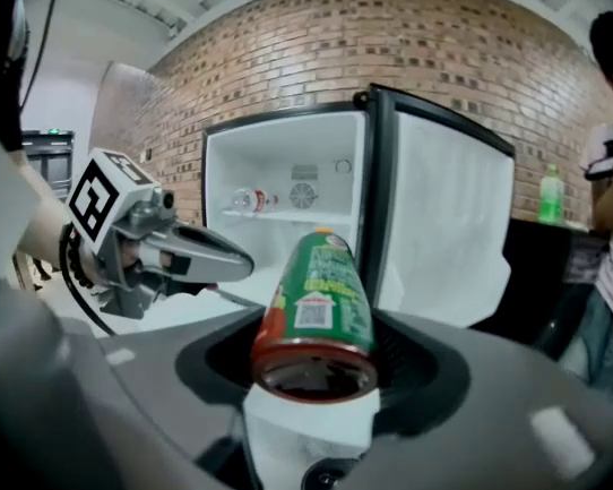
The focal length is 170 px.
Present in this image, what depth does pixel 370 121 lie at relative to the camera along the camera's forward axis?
194mm

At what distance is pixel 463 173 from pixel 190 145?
132.3 centimetres

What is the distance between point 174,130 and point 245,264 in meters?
1.433

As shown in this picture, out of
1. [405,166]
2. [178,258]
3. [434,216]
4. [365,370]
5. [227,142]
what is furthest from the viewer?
[227,142]

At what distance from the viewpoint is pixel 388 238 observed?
0.757 feet

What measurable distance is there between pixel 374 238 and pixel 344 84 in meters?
0.714

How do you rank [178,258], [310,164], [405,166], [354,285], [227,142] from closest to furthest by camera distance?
[354,285], [178,258], [405,166], [227,142], [310,164]

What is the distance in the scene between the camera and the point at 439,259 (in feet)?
0.862

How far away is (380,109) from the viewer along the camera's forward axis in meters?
0.177

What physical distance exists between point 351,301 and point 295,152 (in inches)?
19.45

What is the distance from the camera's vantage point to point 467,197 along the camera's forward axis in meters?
0.234

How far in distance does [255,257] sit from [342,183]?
0.382 meters

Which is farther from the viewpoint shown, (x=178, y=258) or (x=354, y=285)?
(x=178, y=258)

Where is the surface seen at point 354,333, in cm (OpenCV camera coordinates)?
(2.1, 4.0, 7.0)

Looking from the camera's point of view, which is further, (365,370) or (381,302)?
(381,302)

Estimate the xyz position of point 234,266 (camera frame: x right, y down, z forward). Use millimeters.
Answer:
(-67, 21, 153)

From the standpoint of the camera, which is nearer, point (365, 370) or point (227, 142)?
point (365, 370)

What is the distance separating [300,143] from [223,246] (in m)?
0.343

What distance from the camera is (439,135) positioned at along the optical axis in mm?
197

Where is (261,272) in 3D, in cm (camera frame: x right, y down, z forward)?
(-15.1, 9.3, 57.0)

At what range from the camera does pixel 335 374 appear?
0.069m

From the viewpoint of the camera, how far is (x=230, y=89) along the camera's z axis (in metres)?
0.692

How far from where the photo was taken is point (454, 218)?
9.60 inches
